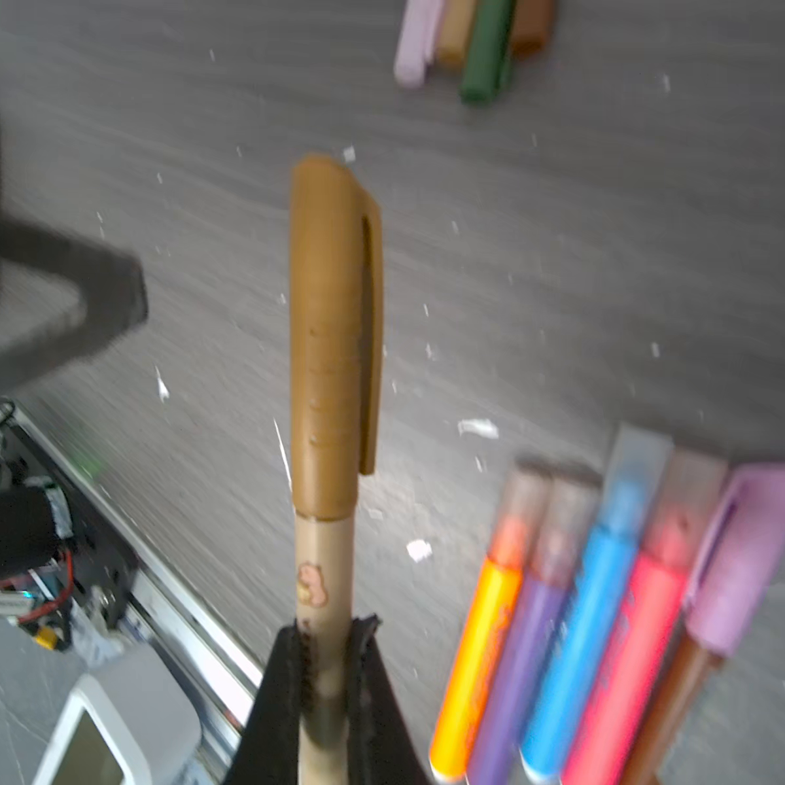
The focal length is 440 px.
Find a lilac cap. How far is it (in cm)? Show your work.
Position in the image: (767, 488)
Opposite edges: (706, 649), (778, 464)
Span in pixels = √((778 - 706)² + (649 - 464)²) = 199 px
Actual span ≈ 5.8 cm
Distance = focal length · actual span / span in pixels = 440 · 5.8 / 199 = 12.8 cm
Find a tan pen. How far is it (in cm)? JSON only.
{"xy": [335, 222], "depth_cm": 7.1}
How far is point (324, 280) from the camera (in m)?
0.073
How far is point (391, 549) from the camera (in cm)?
21.1
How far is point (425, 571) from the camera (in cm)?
20.2
